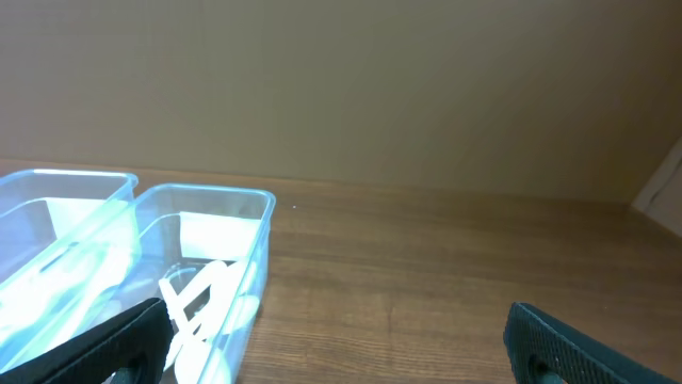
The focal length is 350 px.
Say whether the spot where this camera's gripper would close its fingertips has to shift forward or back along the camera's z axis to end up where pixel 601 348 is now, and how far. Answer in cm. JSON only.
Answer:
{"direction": "back", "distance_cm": 2.8}

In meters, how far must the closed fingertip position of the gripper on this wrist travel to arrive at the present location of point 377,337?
0.255

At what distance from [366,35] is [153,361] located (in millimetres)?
514

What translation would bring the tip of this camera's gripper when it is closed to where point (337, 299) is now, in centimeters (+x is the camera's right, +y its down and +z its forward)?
(0.0, 8.0, 27.3)

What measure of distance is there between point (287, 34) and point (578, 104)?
0.476 metres

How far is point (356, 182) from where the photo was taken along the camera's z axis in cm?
64.4

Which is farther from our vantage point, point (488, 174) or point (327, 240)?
point (488, 174)

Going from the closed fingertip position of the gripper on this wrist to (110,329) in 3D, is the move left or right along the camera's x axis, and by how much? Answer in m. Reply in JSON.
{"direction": "left", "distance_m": 0.048}

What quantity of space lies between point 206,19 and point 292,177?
0.288m

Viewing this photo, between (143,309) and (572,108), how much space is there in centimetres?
66.2

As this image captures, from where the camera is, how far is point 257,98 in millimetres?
569

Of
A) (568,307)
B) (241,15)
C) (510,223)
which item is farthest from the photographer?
(510,223)

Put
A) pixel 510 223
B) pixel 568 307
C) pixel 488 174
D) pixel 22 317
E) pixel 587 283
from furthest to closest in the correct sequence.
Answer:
pixel 488 174 → pixel 510 223 → pixel 587 283 → pixel 568 307 → pixel 22 317

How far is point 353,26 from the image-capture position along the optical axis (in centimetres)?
50.6

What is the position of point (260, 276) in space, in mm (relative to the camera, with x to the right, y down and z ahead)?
(-81, 90, 362)

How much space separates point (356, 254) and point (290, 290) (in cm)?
10.5

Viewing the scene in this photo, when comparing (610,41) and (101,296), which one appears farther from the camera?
(610,41)

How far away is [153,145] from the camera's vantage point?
2.035 feet

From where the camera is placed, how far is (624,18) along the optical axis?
0.490m

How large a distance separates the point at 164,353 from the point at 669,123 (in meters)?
0.775

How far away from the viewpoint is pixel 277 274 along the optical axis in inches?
15.62

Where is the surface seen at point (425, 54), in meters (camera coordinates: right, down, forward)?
(0.134, -0.206, 0.524)

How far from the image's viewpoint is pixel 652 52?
0.512 meters

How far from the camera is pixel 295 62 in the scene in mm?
537

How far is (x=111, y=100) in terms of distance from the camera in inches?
22.80

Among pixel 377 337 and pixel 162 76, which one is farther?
pixel 162 76

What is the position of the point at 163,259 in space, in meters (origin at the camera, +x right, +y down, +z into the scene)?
(-0.195, 0.077, 0.385)
